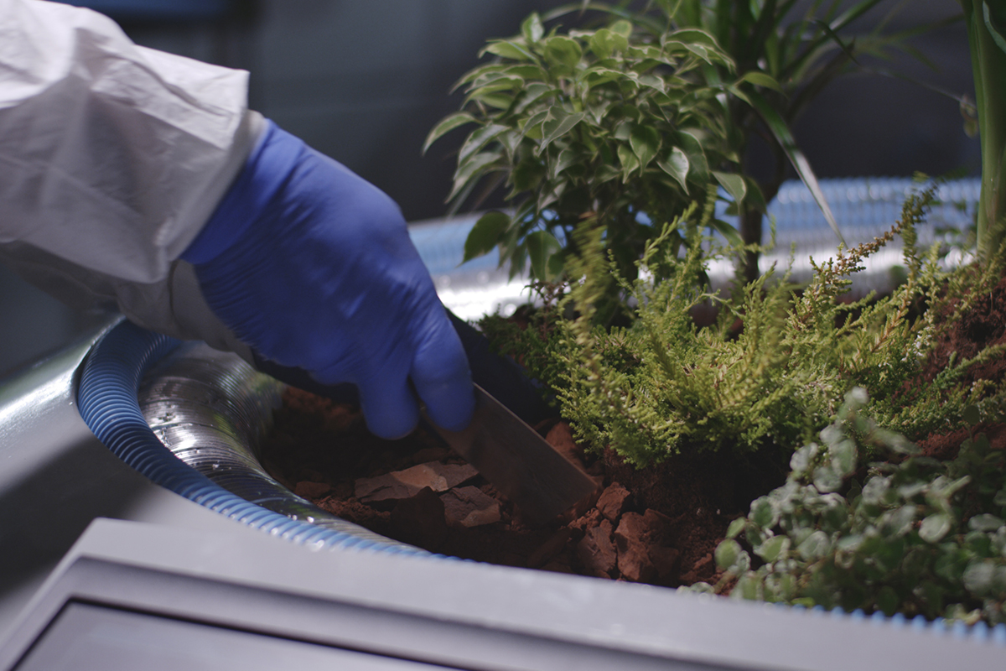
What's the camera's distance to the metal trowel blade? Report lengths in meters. 0.341 m
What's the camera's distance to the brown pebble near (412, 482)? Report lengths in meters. 0.370 m
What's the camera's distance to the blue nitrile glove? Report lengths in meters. 0.358 m
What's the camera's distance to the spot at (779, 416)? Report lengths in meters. 0.313 m
